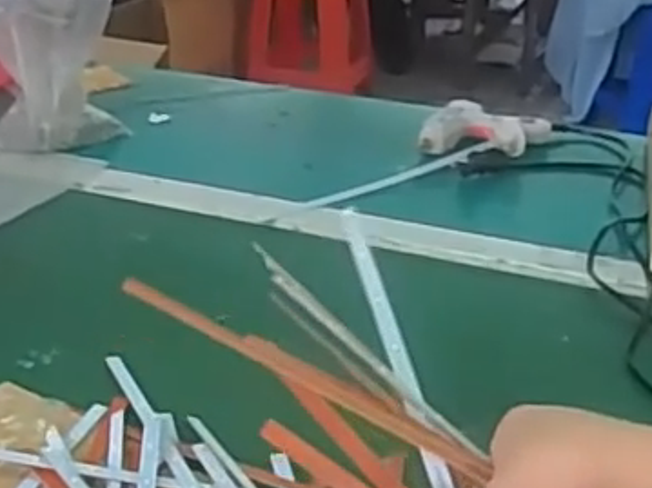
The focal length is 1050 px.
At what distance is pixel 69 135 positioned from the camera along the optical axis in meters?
1.06

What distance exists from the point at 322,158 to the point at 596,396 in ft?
1.47

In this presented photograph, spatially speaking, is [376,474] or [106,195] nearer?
[376,474]

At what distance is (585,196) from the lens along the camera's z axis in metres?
1.00

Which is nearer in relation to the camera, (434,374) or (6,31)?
(434,374)

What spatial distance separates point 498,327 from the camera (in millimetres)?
792

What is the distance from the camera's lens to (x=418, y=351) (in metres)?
0.77

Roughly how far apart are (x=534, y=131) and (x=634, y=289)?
0.995ft

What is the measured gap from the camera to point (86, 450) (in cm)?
61.8

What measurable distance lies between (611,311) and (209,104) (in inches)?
22.82

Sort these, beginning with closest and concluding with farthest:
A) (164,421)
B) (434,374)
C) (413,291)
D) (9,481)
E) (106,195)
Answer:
(9,481), (164,421), (434,374), (413,291), (106,195)

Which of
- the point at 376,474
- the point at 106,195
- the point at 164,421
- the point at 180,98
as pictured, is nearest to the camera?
the point at 376,474

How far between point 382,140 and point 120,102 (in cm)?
31.6

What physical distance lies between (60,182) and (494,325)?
449mm

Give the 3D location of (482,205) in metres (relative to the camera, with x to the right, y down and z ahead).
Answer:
(0.151, -0.037, 1.025)

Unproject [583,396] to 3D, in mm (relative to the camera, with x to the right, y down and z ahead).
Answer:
(173, 102, 716)

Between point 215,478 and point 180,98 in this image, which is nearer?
point 215,478

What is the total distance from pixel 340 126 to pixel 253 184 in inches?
6.64

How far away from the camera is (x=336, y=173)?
1049 mm

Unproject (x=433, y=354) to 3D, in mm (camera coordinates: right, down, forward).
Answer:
(77, 80, 764)

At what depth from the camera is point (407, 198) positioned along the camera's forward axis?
1.02 m

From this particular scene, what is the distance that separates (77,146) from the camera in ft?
3.49

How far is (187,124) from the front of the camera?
1.15 meters
